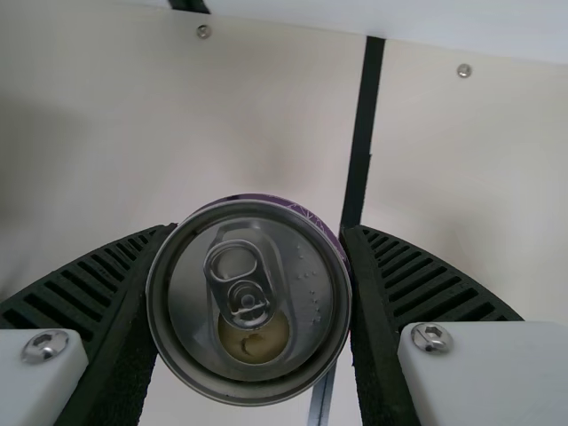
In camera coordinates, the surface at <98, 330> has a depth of 7.4 centimeters.
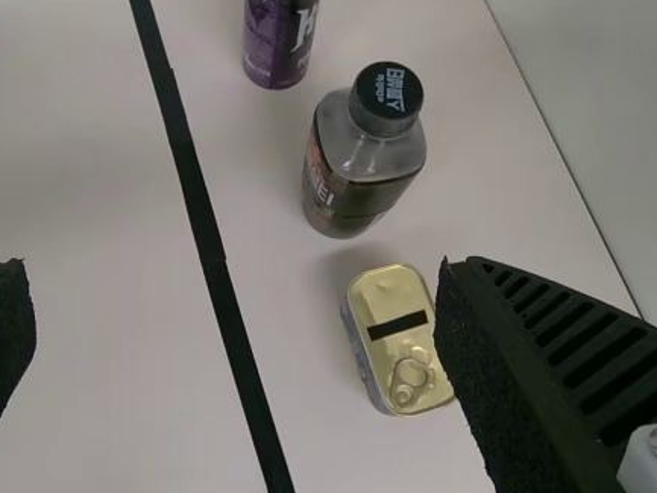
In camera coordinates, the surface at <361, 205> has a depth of 39.7 centimeters.
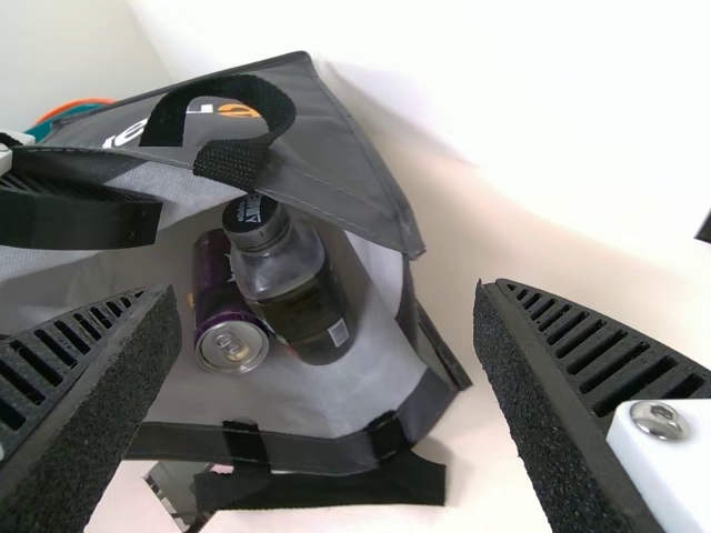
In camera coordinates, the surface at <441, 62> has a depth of 41.5 centimeters.
